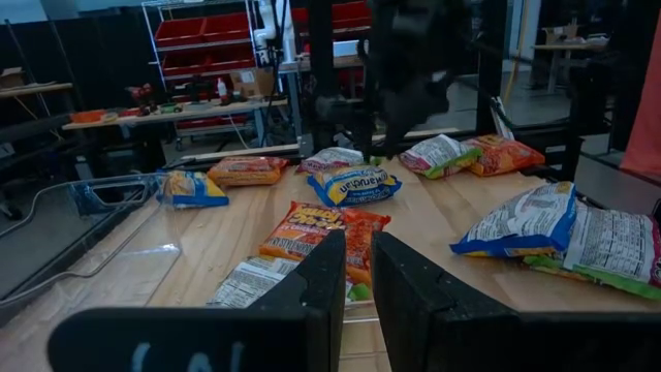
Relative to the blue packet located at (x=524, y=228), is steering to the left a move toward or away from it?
Away from.
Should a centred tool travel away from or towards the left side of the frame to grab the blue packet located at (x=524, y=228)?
Away from.
